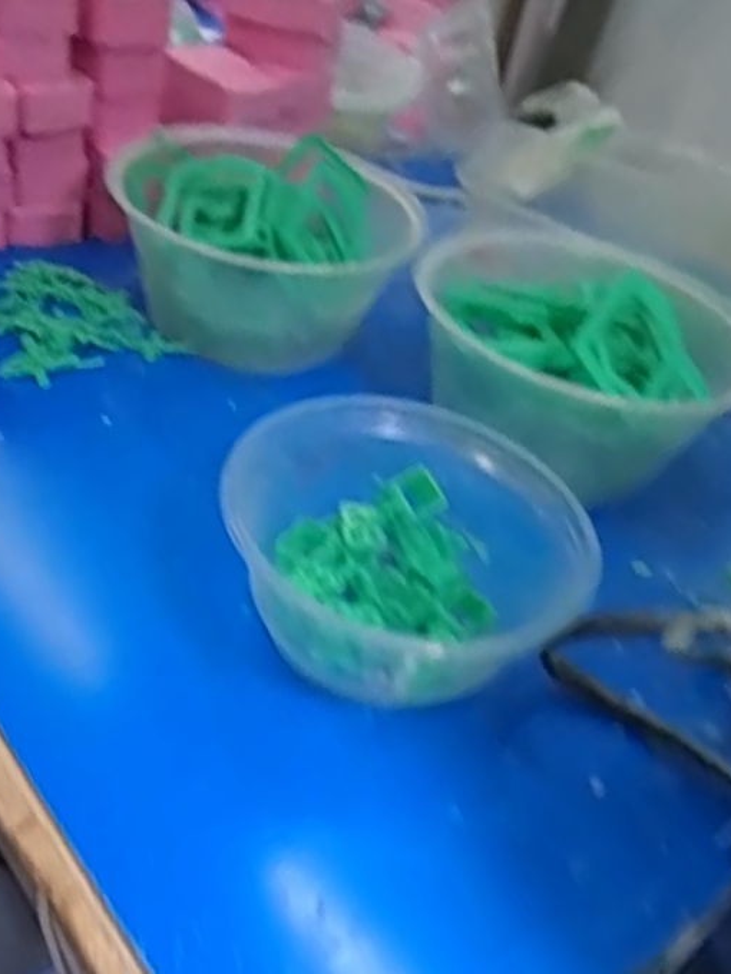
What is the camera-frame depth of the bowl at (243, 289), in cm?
53.8
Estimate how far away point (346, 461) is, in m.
0.353
